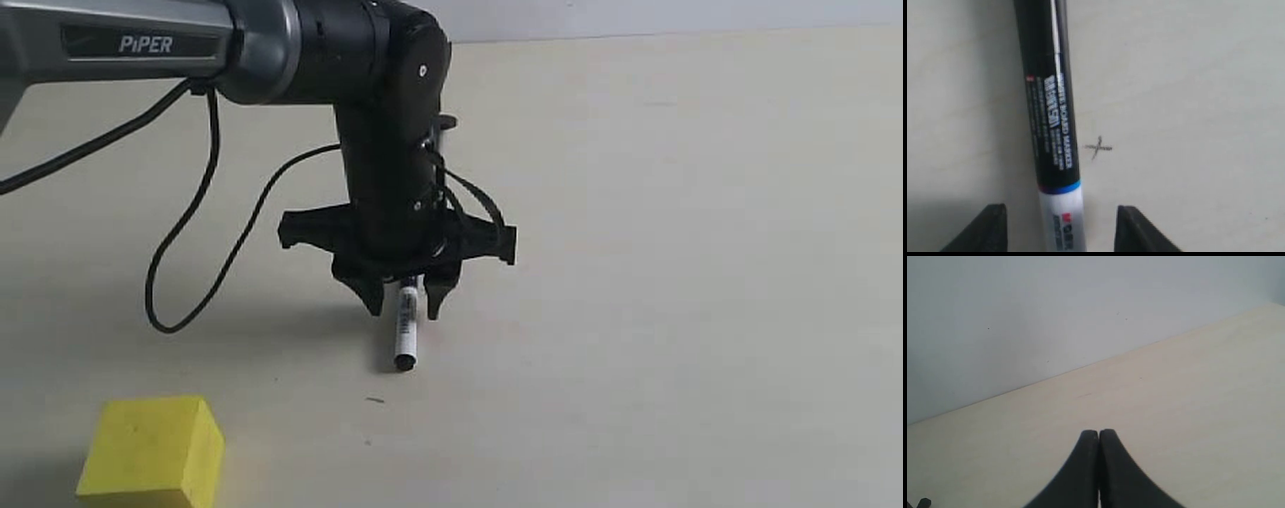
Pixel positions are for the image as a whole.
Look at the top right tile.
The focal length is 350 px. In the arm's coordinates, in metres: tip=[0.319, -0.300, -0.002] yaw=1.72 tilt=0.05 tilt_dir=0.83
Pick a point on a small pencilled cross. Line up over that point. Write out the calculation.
Small pencilled cross: pixel (1099, 148)
Where the gripper would land: (1065, 231)
Offset right in the picture ≈ 0.013 m
Offset up in the picture ≈ 0.024 m
Picture right, in the arm's axes = (cos(yaw), sin(yaw)) = (cos(1.72), sin(1.72)) = (-0.149, 0.989)
Picture up, in the arm's axes = (-sin(yaw), cos(yaw)) = (-0.989, -0.149)
Move = offset right × picture right + offset up × picture up = 0.013 × (-0.149, 0.989) + 0.024 × (-0.989, -0.149) = (-0.026, 0.009) m
Target = tip + move = (0.319, -0.300) + (-0.026, 0.009) = (0.293, -0.291) m
Distance to move = √((-0.026)² + 0.009²) = 0.028 m
Lined up already (within 0.02 m)? 0.028 ≥ 0.02, so no
